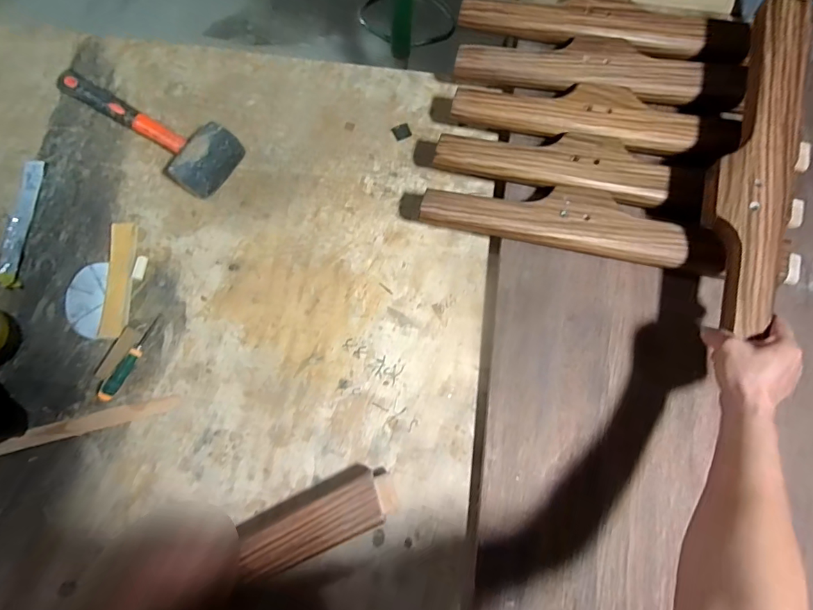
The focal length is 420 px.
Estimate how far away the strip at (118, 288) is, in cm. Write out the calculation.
Opposite edges: (126, 222), (111, 339)
True size across the line of sight ≈ 17.9 cm
Apparent size = sqrt((126 - 111)^2 + (339 - 222)^2) = 118 px
Distance from the camera = focal length * true size / apparent size = 420 * 17.9 / 118 = 63.7 cm
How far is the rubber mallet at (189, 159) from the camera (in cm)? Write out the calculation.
Opposite edges: (69, 69), (223, 184)
True size across the line of sight ≈ 31.2 cm
Apparent size = sqrt((223 - 69)^2 + (184 - 69)^2) = 192 px
Distance from the camera = focal length * true size / apparent size = 420 * 31.2 / 192 = 68.2 cm
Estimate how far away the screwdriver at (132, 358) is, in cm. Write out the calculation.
Opposite edges: (160, 314), (98, 399)
True size across the line of sight ≈ 15.3 cm
Apparent size = sqrt((160 - 98)^2 + (399 - 314)^2) = 105 px
Distance from the camera = focal length * true size / apparent size = 420 * 15.3 / 105 = 61.2 cm
